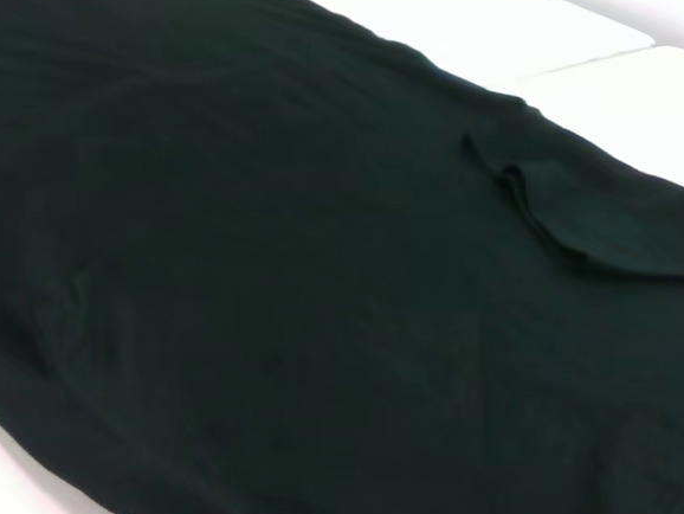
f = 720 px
Input: Estimate the real-world distance between the spot at [401, 413] and the spot at [417, 438]. Answer in mm.
Output: 13 millimeters.
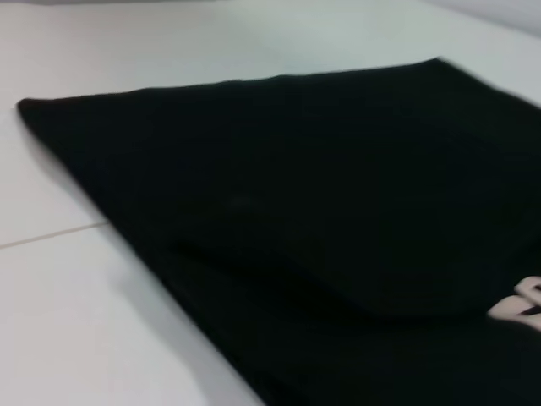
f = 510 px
Input: Estimate the real-world distance between the spot at [239, 150] and the spot at [80, 157]. Answer in mm.
Output: 121 millimeters.
